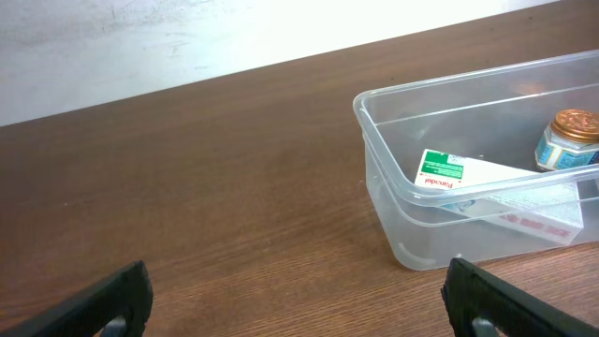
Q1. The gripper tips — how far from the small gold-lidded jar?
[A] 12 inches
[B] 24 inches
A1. A

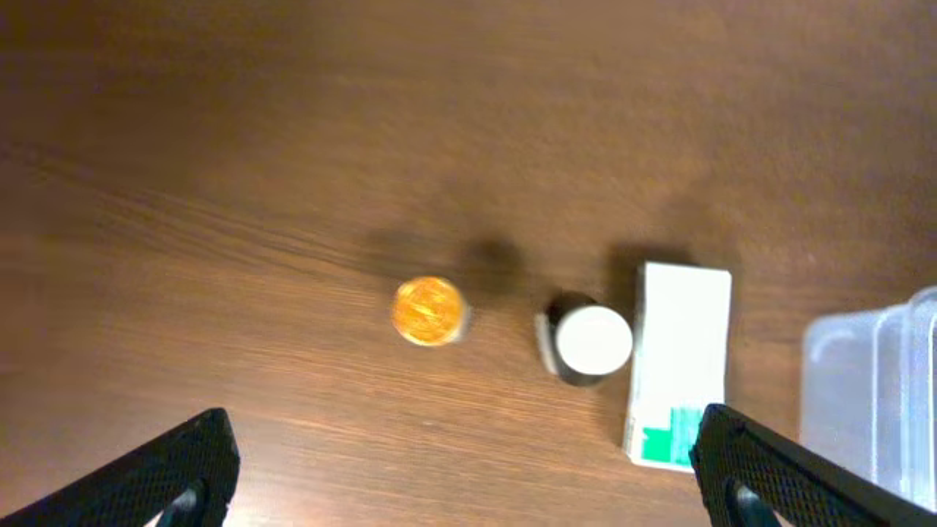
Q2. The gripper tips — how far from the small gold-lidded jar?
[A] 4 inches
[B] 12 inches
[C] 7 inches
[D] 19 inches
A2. C

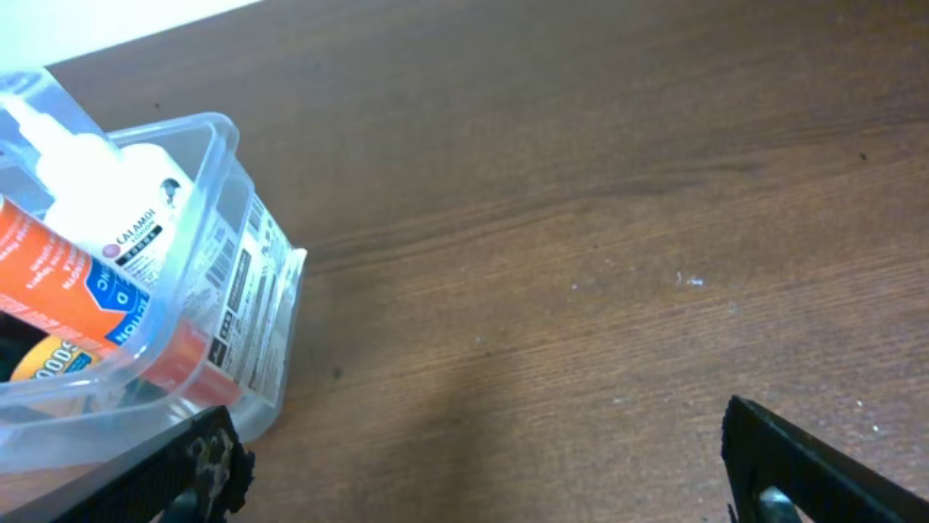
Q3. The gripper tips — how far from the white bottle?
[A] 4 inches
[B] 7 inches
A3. B

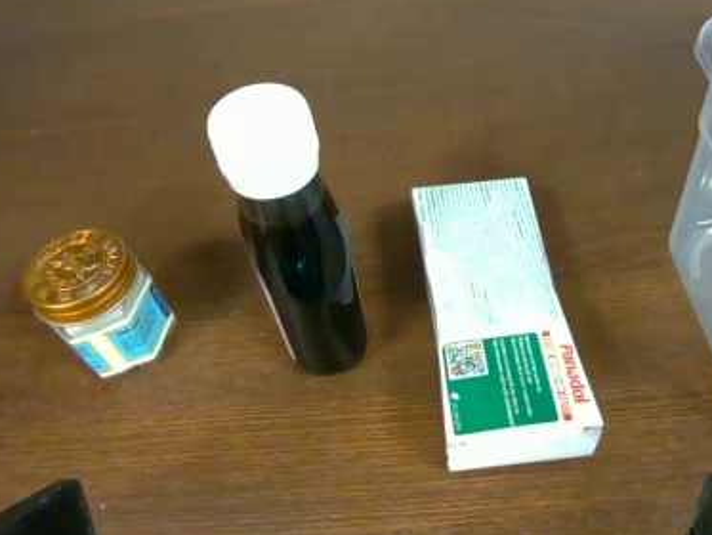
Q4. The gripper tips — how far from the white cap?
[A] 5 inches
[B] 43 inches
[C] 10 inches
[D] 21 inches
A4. A

